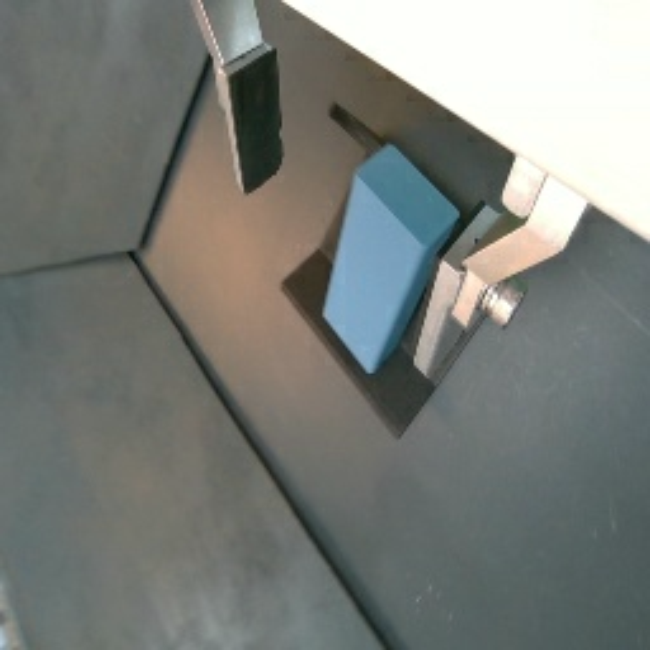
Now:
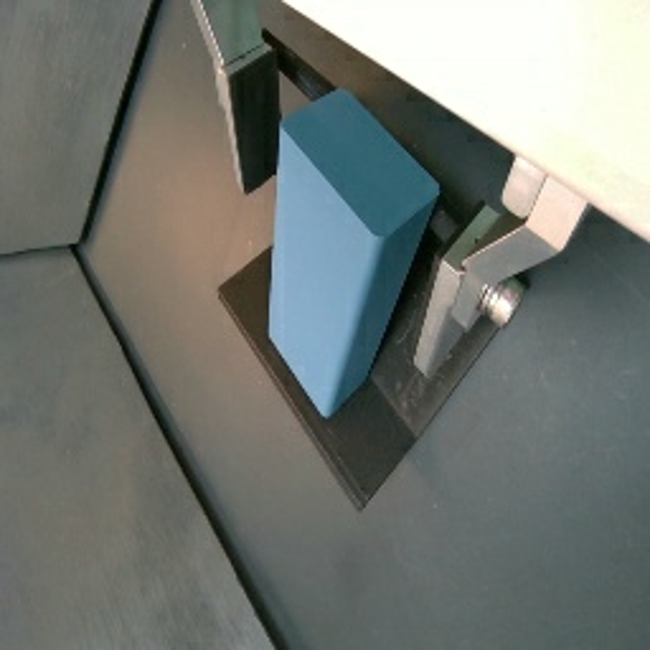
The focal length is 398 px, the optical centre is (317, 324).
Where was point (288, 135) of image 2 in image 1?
[358, 177]
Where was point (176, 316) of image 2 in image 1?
[232, 306]
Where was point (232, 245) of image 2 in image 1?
[282, 247]
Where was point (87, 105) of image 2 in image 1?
[151, 135]
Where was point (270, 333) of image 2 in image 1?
[325, 315]
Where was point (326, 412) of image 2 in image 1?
[371, 370]
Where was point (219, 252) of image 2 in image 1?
[271, 254]
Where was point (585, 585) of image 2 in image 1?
[556, 477]
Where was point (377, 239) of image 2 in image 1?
[422, 248]
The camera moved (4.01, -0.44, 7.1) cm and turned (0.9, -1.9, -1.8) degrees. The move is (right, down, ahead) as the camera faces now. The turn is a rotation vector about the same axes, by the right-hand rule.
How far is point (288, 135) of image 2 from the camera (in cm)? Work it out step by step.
In image 1: (358, 177)
Lens distortion: small, but non-square pixels can throw off triangulation
Depth by eye ≈ 13.1 cm
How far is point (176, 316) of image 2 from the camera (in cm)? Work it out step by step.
In image 1: (232, 306)
Lens distortion: small
Corrected for the turn = (232, 306) rotated by (-0.9, 1.9, 1.8) degrees = (246, 310)
Shift in x = 246 − 176 = 70 px
Pixels from centre = 246 − 317 = -71 px
Depth = (focal length × move right − pixels from centre × move ahead) / shift = (398 × 4.01 − (-71) × 7.1) / 70 = (1595.98 − (-504.1)) / 70 = 2100.08 / 70 = 30.0 cm
